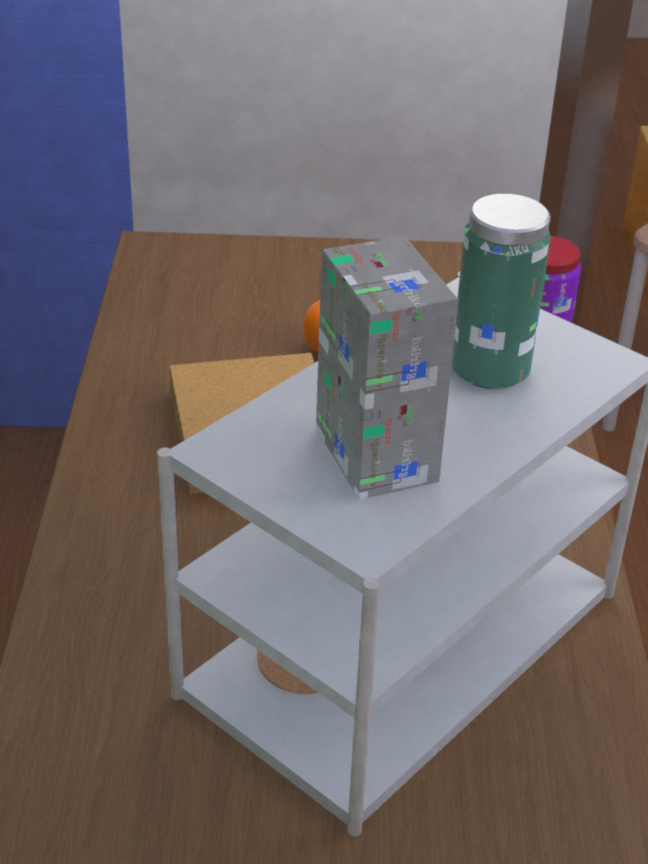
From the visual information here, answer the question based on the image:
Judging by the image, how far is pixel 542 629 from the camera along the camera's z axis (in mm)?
1289

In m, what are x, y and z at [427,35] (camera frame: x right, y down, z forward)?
(0.148, -0.569, 1.924)

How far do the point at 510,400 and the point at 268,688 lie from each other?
344mm

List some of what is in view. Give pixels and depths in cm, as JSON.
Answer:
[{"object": "box", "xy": [384, 364], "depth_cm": 94.8}]

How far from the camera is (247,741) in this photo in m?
1.18

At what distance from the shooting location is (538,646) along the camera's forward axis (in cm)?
127.0

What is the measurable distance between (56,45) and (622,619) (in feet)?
4.88

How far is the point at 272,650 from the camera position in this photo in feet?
3.54

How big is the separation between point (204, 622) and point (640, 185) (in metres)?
2.39

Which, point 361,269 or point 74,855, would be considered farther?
point 74,855

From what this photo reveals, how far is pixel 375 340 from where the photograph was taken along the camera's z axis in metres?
0.93

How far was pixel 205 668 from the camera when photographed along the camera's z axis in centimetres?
123.5

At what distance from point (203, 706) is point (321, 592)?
0.561 feet

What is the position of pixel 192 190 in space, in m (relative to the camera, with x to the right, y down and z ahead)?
(-0.203, -0.375, 2.078)

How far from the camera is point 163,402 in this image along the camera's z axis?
1590mm

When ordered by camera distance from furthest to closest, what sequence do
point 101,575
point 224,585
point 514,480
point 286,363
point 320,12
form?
point 320,12 > point 286,363 > point 101,575 > point 224,585 > point 514,480

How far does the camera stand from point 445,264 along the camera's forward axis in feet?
6.14

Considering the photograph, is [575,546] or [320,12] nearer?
[575,546]
